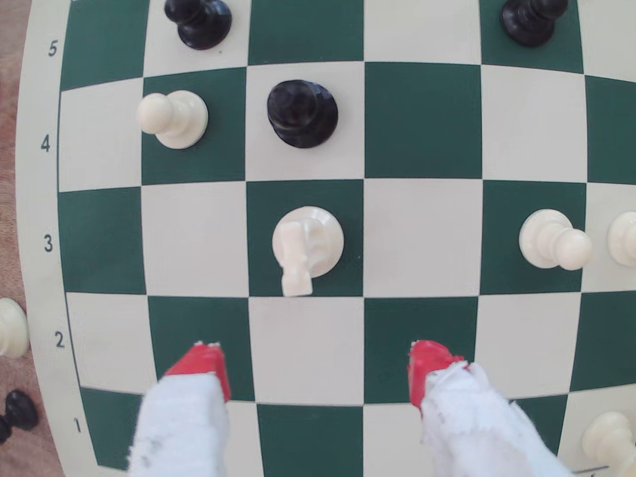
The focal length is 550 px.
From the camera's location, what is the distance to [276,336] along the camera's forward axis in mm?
177

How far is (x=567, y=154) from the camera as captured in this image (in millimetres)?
162

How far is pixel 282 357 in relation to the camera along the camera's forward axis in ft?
0.583

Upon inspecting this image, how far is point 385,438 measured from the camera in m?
0.179

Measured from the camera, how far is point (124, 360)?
0.601 ft

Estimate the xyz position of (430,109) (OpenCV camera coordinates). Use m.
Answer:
(0.035, -0.041, 0.164)

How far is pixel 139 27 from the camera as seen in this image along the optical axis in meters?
0.167

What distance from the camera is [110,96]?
171mm

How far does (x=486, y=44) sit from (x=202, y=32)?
3.56 inches

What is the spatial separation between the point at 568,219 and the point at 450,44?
0.224ft

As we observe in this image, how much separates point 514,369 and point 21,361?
19.4 centimetres

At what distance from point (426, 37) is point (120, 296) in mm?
135

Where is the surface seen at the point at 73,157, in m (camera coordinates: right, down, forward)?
(-0.089, -0.029, 0.175)

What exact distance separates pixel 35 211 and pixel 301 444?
132 mm

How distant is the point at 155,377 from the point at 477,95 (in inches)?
5.76

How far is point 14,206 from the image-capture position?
0.594ft

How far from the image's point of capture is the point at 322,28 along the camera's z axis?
16.3cm

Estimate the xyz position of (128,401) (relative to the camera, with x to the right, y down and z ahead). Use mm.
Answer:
(-73, 61, 185)
